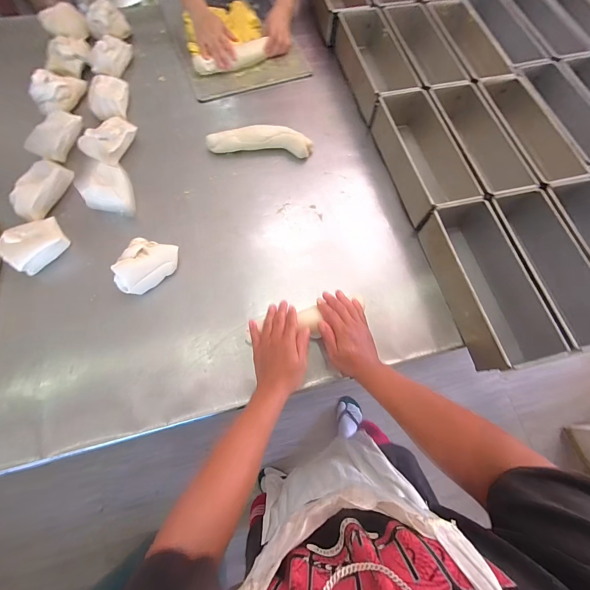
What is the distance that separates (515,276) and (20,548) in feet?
6.707

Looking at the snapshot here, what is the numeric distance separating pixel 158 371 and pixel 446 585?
49.3 cm

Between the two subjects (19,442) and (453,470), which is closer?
(453,470)

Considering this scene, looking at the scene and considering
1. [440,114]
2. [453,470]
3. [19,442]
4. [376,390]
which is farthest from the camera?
[440,114]

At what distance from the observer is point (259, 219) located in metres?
0.652

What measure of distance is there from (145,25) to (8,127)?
54.4 cm

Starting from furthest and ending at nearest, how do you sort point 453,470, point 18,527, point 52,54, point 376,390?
1. point 18,527
2. point 52,54
3. point 376,390
4. point 453,470

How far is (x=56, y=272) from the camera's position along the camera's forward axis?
1.949ft

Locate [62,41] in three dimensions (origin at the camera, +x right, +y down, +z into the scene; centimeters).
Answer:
(-61.7, -67.1, 76.0)

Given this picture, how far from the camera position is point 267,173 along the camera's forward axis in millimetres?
691

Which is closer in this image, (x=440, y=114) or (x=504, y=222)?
(x=504, y=222)

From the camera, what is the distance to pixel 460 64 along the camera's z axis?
2.426 feet

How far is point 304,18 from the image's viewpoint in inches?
36.84

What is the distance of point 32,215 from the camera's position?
2.014 feet

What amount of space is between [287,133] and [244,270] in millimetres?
366

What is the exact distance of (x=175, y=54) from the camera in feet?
2.734

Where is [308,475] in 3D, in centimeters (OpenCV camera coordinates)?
(2.8, 37.0, 59.0)

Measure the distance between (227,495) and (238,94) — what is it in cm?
93.1

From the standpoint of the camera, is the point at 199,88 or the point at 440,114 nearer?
the point at 440,114

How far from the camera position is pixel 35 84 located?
2.232 feet

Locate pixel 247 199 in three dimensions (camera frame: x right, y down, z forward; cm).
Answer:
(-11.2, -22.2, 66.9)

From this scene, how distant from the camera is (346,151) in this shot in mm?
719

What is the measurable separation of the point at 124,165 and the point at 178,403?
56.4 centimetres
